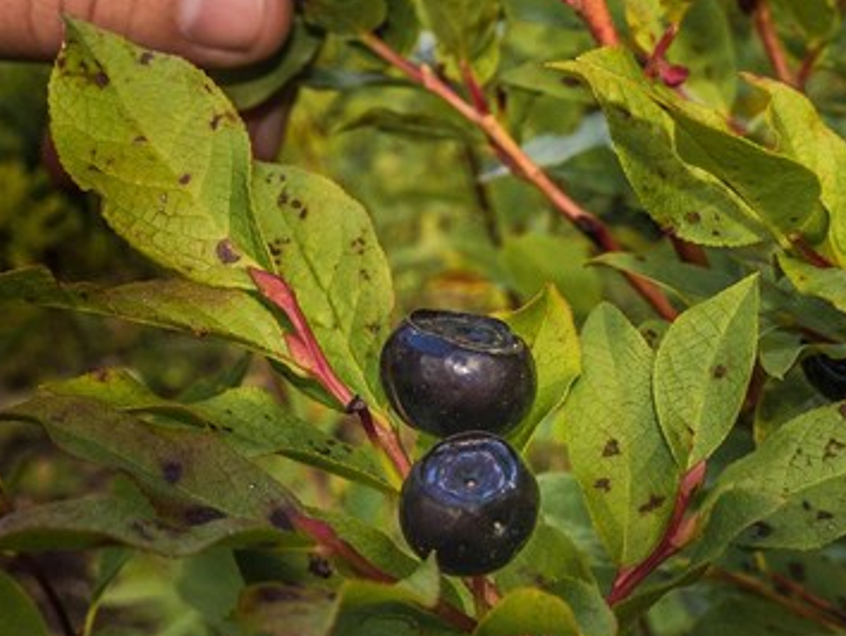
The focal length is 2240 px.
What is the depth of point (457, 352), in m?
0.177
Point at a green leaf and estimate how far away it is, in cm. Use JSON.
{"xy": [144, 304], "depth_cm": 18.2}
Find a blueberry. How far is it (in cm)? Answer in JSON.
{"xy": [457, 374], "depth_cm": 17.6}
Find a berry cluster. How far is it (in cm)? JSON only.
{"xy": [471, 445], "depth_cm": 17.5}
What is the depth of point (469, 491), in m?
0.172
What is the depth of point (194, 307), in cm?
18.3
